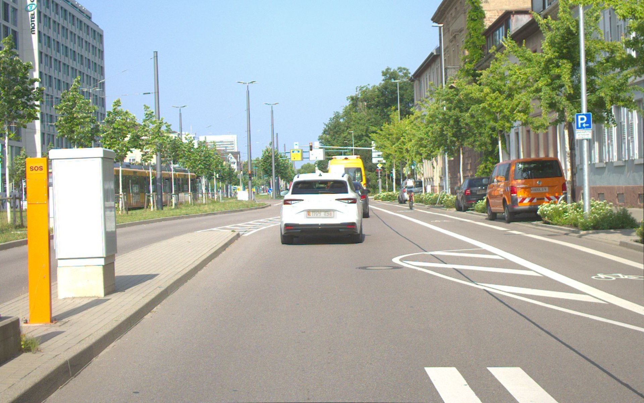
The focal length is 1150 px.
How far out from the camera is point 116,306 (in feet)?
43.5

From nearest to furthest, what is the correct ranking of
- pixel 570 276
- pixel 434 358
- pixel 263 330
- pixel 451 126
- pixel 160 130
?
pixel 434 358, pixel 263 330, pixel 570 276, pixel 451 126, pixel 160 130

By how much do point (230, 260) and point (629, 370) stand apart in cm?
1320

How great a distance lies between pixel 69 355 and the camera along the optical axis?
934cm

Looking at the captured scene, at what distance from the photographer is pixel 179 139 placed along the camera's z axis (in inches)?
2975

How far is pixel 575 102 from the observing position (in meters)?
30.9

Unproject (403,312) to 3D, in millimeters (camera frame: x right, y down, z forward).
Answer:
(971, 1331, 13402)

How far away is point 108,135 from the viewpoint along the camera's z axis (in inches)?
1824

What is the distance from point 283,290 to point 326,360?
5856 millimetres

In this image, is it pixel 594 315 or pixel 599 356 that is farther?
pixel 594 315

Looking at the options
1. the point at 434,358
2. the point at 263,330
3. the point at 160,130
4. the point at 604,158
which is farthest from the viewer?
the point at 160,130

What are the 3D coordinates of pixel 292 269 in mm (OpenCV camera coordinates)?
(-460, 1211, 19379)

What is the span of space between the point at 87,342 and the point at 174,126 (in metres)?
56.9

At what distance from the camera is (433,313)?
1328 centimetres

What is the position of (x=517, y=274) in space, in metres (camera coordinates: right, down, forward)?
(3.09, 1.19, 17.94)

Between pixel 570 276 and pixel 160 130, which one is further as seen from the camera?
pixel 160 130

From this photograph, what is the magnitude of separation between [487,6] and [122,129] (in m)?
28.5

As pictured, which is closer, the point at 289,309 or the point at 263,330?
the point at 263,330

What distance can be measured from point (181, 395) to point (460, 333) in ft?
13.4

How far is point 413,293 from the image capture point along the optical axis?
15.3m

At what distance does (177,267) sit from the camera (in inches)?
740

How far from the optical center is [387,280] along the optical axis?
17311mm

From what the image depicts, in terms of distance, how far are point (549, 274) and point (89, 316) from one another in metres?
8.15
